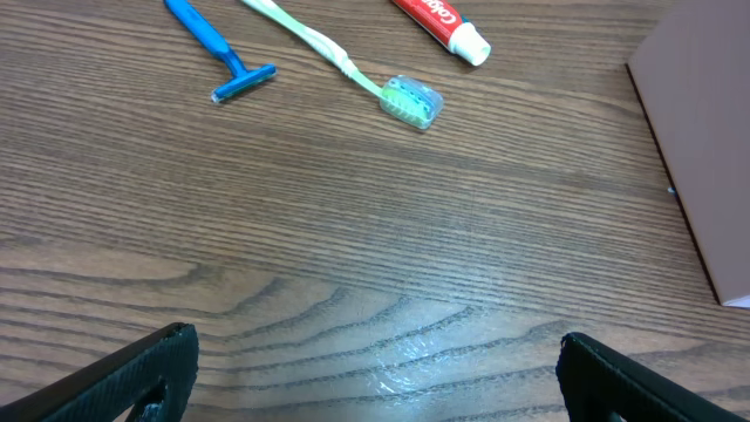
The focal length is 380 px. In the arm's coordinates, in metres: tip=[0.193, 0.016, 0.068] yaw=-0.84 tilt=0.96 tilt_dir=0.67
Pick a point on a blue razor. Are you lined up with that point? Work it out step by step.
Blue razor: pixel (246, 77)
Where the gripper would land if lowered straight down: (355, 378)
Gap right in the picture ≈ -0.073 m
Gap up in the picture ≈ 0.163 m
Picture right, in the arm's axes = (cos(yaw), sin(yaw)) = (cos(-0.84), sin(-0.84)) = (0.667, -0.745)
Picture up, in the arm's axes = (-sin(yaw), cos(yaw)) = (0.745, 0.667)
Move = gap right × picture right + gap up × picture up = -0.073 × (0.667, -0.745) + 0.163 × (0.745, 0.667) = (0.073, 0.163) m
New position = tip + move = (0.193, 0.016) + (0.073, 0.163) = (0.266, 0.179) m
Length of the move = √(0.073² + 0.163²) = 0.179 m
Lined up (within 0.02 m)? 0.179 ≥ 0.02, so no
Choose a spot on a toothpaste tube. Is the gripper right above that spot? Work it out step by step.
Toothpaste tube: pixel (462, 35)
Where the gripper would land if lowered straight down: (355, 378)
Gap right in the picture ≈ 0.063 m
Gap up in the picture ≈ 0.212 m
Picture right, in the arm's axes = (cos(yaw), sin(yaw)) = (cos(-0.84), sin(-0.84)) = (0.667, -0.745)
Picture up, in the arm's axes = (-sin(yaw), cos(yaw)) = (0.745, 0.667)
Move = gap right × picture right + gap up × picture up = 0.063 × (0.667, -0.745) + 0.212 × (0.745, 0.667) = (0.200, 0.094) m
New position = tip + move = (0.193, 0.016) + (0.200, 0.094) = (0.393, 0.110) m
Length of the move = √(0.200² + 0.094²) = 0.221 m
Lined up (within 0.02 m)? 0.221 ≥ 0.02, so no
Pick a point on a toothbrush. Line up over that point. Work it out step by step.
Toothbrush: pixel (410, 100)
Where the gripper would land if lowered straight down: (355, 378)
Gap right in the picture ≈ 0.027 m
Gap up in the picture ≈ 0.153 m
Picture right, in the arm's axes = (cos(yaw), sin(yaw)) = (cos(-0.84), sin(-0.84)) = (0.667, -0.745)
Picture up, in the arm's axes = (-sin(yaw), cos(yaw)) = (0.745, 0.667)
Move = gap right × picture right + gap up × picture up = 0.027 × (0.667, -0.745) + 0.153 × (0.745, 0.667) = (0.132, 0.082) m
New position = tip + move = (0.193, 0.016) + (0.132, 0.082) = (0.325, 0.098) m
Length of the move = √(0.132² + 0.082²) = 0.155 m
Lined up before the move (within 0.02 m)? 0.155 ≥ 0.02, so no
